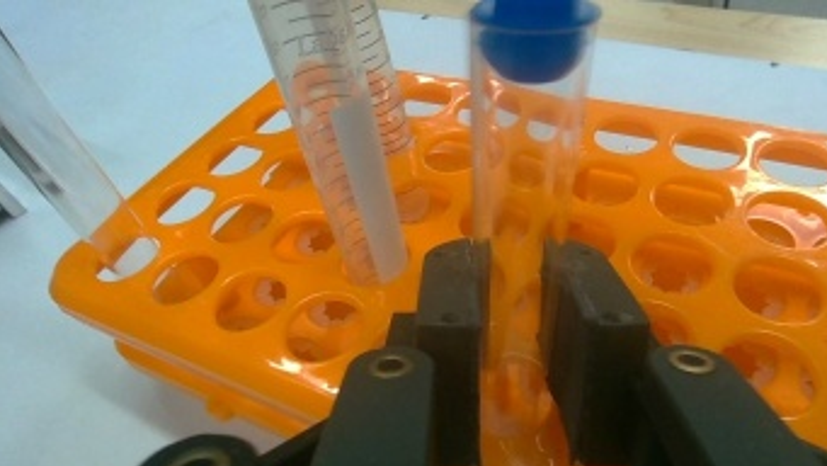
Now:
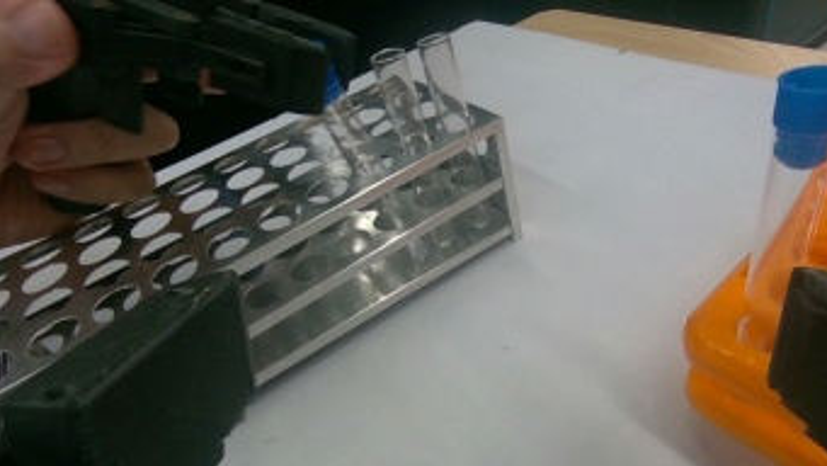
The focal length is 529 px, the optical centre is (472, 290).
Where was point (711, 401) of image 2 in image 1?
[128, 350]
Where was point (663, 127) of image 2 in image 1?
[222, 64]
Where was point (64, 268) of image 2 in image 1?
out of view
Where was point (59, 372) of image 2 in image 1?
on the gripper
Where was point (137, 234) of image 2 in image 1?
out of view
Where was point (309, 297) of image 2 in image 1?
out of view
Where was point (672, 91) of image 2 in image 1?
[243, 25]
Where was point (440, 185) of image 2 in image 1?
out of view
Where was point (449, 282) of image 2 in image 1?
out of view
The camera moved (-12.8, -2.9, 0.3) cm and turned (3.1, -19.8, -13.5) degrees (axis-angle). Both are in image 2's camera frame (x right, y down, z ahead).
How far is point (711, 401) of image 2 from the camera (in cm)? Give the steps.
In image 1: (128, 350)
Lens distortion: small
Corrected for the turn = (128, 350) rotated by (-3.1, 19.8, 13.5) degrees = (339, 317)
Parallax in x = 339 - 711 = -372 px
Pixels from centre = 339 - 472 = -133 px
Depth = (focal length * move right - pixels from centre * move ahead) / parallax = (529 * (-12.8) - (-133) * 0.3) / (-372) = (-6771.2 - (-39.9)) / (-372) = -6731.3 / (-372) = 18.1 cm
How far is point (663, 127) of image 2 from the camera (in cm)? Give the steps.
In image 1: (222, 64)
Lens distortion: small
Corrected for the turn = (222, 64) rotated by (-3.1, 19.8, 13.5) degrees = (471, 86)
Parallax in x = 471 - 663 = -192 px
Pixels from centre = 471 - 472 = -1 px
Depth = (focal length * move right - pixels from centre * move ahead) / parallax = (529 * (-12.8) - (-1) * 0.3) / (-192) = (-6771.2 - (-0.3)) / (-192) = -6770.9 / (-192) = 35.3 cm
